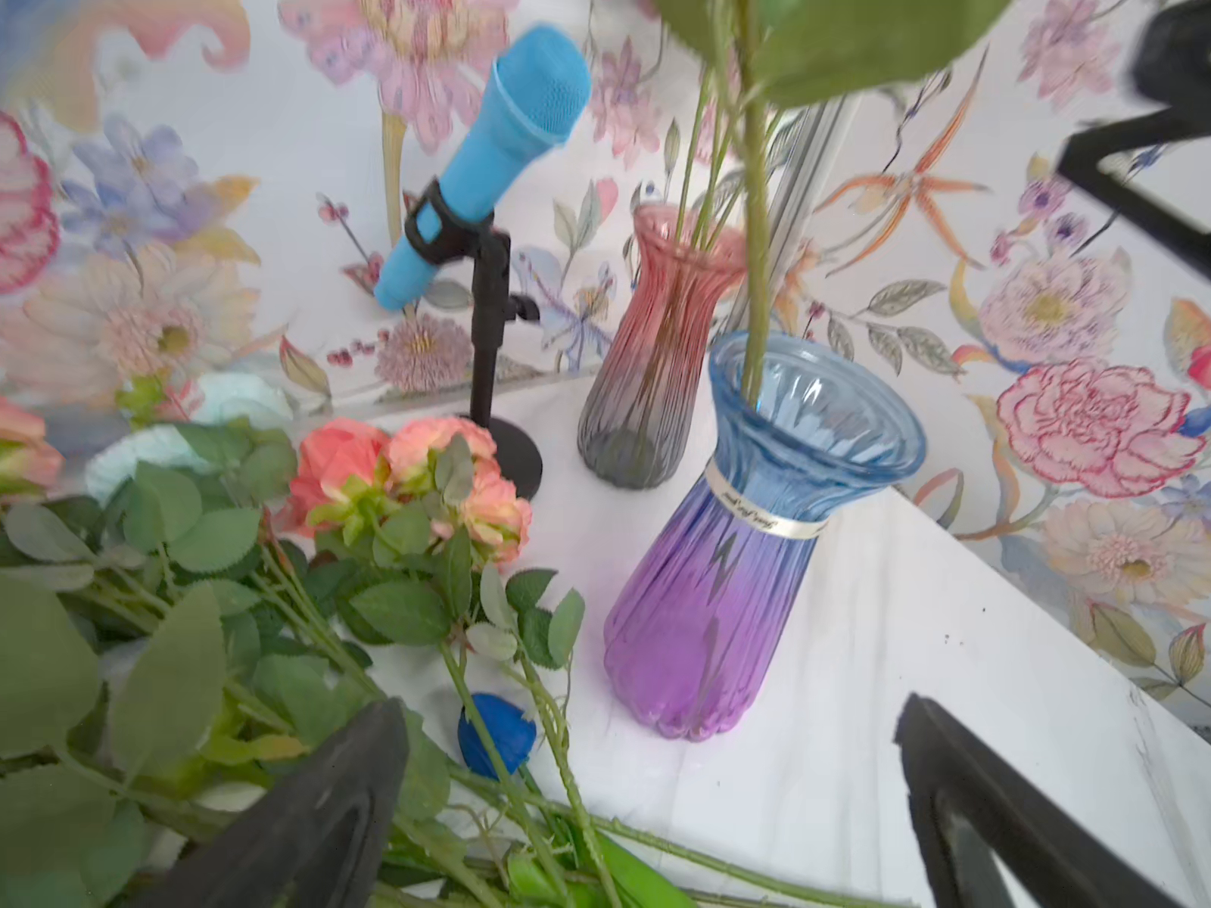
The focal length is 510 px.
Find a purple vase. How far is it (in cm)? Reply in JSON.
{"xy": [668, 657], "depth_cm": 28.5}
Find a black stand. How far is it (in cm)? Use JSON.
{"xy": [466, 240], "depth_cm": 32.8}
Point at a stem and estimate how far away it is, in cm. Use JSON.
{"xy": [456, 673], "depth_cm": 27.4}
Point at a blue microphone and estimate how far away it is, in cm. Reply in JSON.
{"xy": [537, 96], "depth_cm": 25.9}
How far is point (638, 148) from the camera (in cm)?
50.5
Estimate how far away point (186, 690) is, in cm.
19.3
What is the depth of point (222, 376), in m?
0.345
